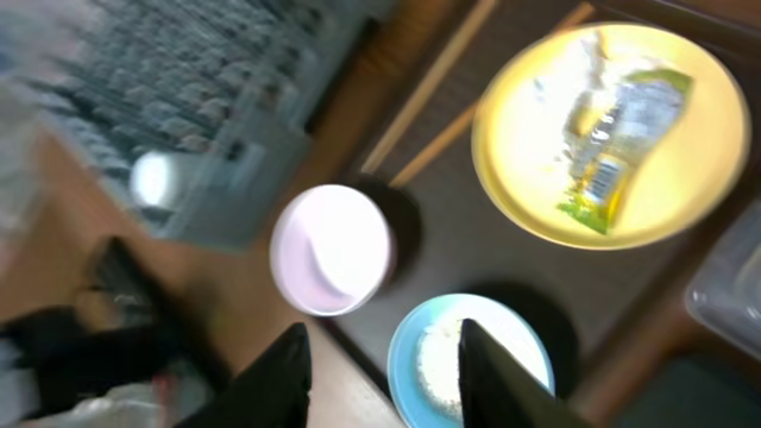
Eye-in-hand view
- Which border of the image, left or right, is nearer to the yellow plate at [687, 172]?
= right
- Suppose a fan blew on the yellow plate at [687, 172] from the side that faces away from the centre of the picture. Which way would it get pushed, right or left?
= left
